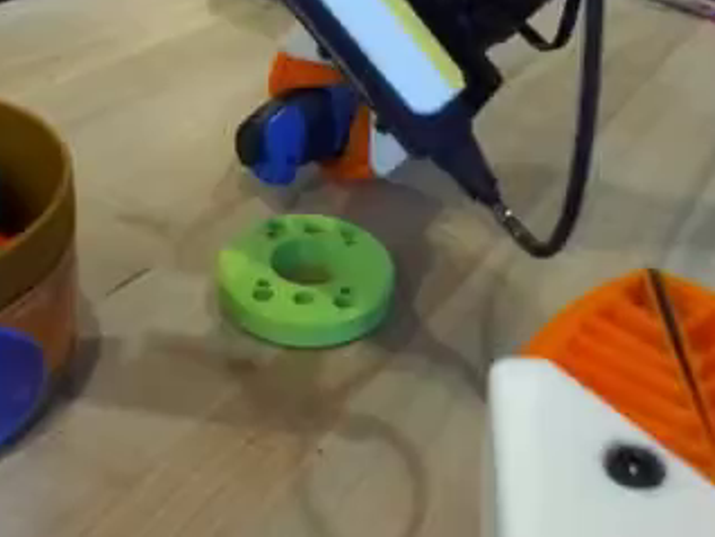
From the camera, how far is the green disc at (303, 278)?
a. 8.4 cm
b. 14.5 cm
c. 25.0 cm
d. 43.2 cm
d.

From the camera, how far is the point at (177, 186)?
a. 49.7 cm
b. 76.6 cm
a.

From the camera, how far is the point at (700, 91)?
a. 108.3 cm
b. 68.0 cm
b.

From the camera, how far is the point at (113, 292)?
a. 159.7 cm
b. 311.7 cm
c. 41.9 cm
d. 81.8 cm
c.

